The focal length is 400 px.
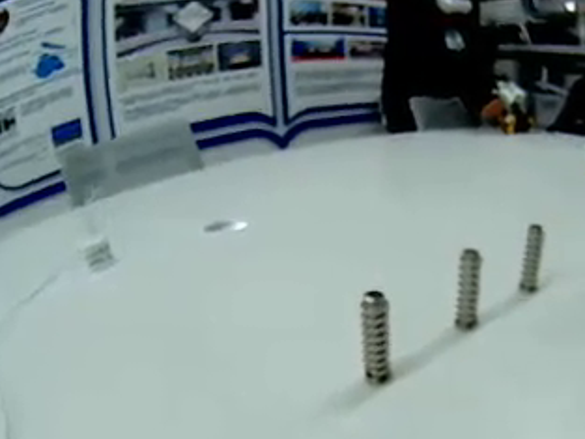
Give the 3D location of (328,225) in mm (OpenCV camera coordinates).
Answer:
(44, 7, 498)

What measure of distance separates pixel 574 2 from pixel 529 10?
0.520 metres

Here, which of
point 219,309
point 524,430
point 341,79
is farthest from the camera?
point 341,79

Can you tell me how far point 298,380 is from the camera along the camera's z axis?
23.2 cm

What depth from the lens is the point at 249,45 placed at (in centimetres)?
217.0

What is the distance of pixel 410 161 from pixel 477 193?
11.48 inches

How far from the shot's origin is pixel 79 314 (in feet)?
1.214

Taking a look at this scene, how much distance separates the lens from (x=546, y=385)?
0.183 meters

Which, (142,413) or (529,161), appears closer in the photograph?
(142,413)

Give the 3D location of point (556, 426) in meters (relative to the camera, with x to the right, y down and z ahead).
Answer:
(0.136, 0.107, 0.153)

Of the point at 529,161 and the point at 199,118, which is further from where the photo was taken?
the point at 199,118

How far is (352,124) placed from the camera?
8.529 ft

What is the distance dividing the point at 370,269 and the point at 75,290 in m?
0.351

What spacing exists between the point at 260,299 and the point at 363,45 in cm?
251.0

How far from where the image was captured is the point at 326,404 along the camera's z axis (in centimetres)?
20.9

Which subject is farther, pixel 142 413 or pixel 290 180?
pixel 290 180

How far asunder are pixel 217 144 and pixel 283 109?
1.466ft

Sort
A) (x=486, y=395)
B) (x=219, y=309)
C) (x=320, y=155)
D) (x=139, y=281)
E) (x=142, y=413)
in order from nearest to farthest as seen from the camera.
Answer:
(x=486, y=395), (x=142, y=413), (x=219, y=309), (x=139, y=281), (x=320, y=155)

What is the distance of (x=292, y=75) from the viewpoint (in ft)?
7.651

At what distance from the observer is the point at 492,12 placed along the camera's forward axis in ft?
8.864

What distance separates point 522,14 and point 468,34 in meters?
2.051

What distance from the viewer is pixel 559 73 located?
2.283 m

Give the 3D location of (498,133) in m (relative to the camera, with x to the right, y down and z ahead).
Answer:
(0.737, -0.350, 1.314)
